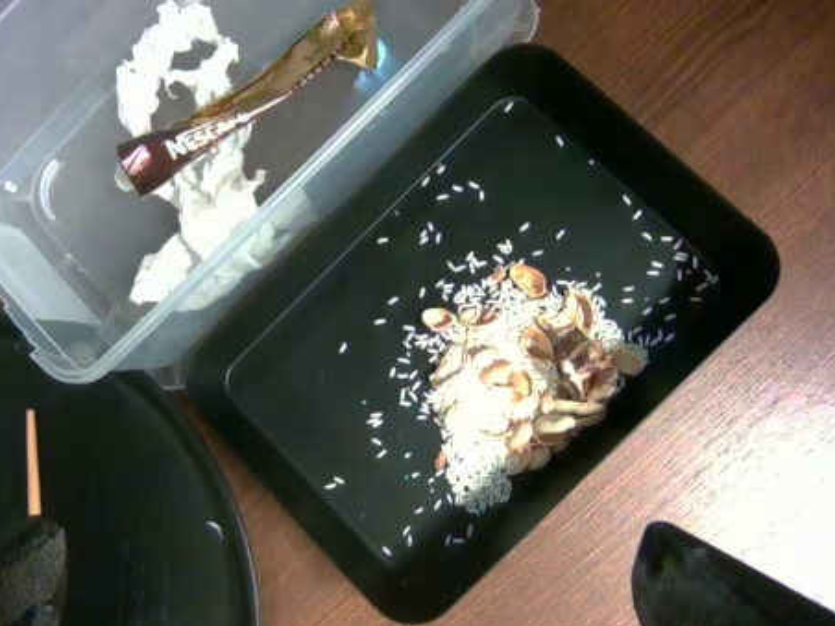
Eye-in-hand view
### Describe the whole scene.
A black rectangular tray on a brown wood-grain table holds a pile of white rice-like grains and light brown shells, with more grains scattered around. Beside it, a clear plastic container holds crumpled white tissue and a brown and gold Nescafe wrapper. Part of a round black tray with a thin orange-brown stick is at the lower left, and dark gripper fingers show at the bottom edges.

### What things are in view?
Trays, a plastic container, a wrapper, crumpled tissue, rice, shells, a thin stick

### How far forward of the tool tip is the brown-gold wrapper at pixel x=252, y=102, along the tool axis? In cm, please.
29.7

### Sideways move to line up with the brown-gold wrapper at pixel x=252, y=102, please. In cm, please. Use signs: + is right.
-5.6

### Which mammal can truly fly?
The bat

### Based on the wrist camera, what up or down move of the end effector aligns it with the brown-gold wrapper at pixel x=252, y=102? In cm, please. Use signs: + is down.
-4.7

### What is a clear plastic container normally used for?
It is normally used for storing food or other small items.

